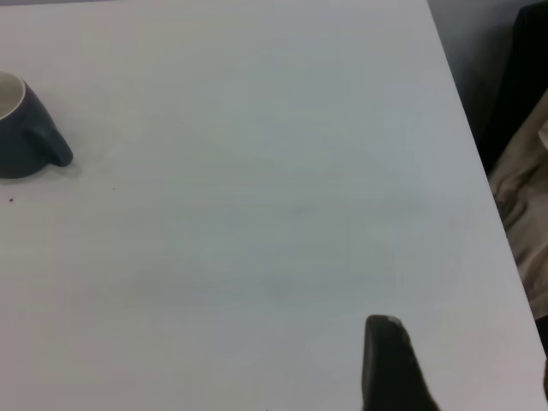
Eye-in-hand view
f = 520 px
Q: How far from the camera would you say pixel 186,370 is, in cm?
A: About 47.0cm
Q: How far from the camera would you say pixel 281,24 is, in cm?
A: About 72.4cm
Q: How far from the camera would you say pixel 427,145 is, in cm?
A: About 60.4cm
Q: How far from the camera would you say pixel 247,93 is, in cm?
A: About 65.5cm
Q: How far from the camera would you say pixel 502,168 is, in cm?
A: About 98.0cm
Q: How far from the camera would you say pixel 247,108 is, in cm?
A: About 64.1cm
